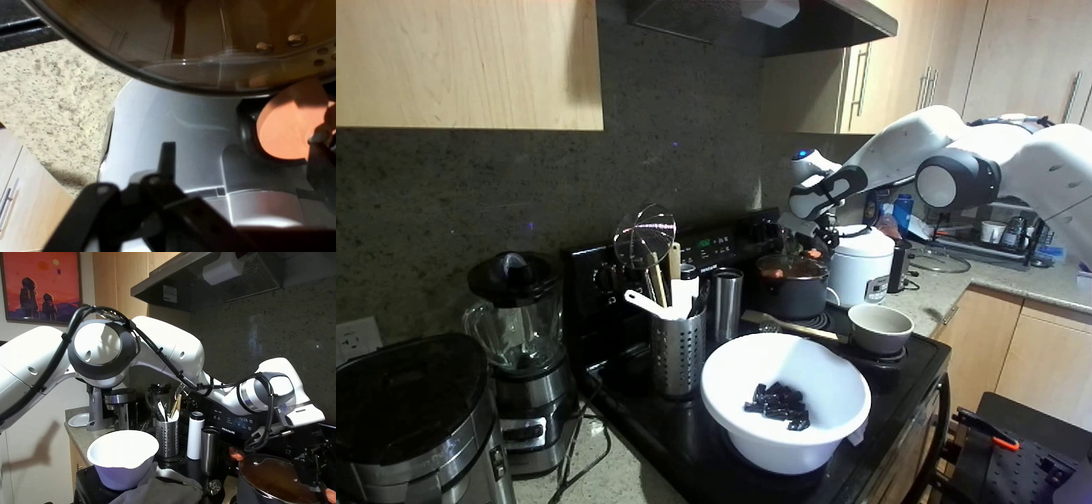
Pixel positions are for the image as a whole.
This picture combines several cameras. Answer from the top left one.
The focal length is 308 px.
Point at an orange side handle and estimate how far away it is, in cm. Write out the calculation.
Pixel: (285, 132)
Endpoints: (267, 153), (327, 94)
Apparent span = √((327 − 267)² + (153 − 94)²) = 84 px
Actual span ≈ 5.0 cm
Depth = focal length × actual span / apparent span = 308 × 5.0 / 84 = 18.3 cm
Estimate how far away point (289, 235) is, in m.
0.093
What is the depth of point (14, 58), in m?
0.365
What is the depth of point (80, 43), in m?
0.129
